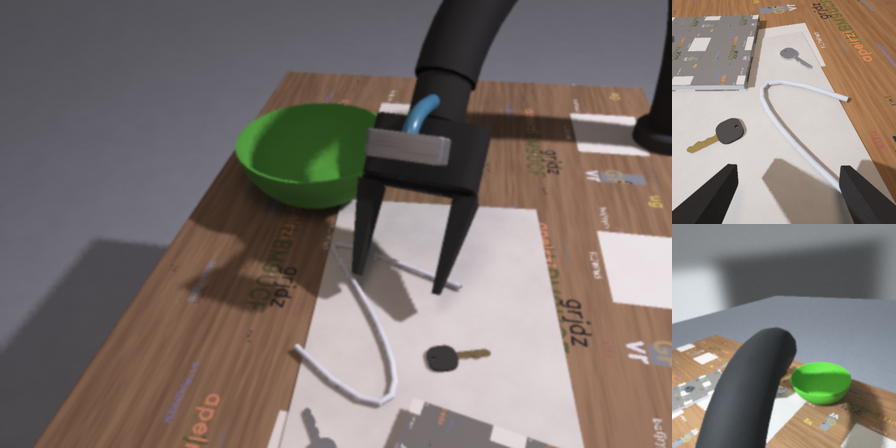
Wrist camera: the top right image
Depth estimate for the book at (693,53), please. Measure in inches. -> 8.8 inches
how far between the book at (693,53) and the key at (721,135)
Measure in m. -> 0.136 meters
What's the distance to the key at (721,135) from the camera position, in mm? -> 161 millimeters
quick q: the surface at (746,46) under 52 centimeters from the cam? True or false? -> true
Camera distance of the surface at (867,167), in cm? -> 14.0 centimeters
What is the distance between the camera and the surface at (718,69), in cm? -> 20.3 centimeters
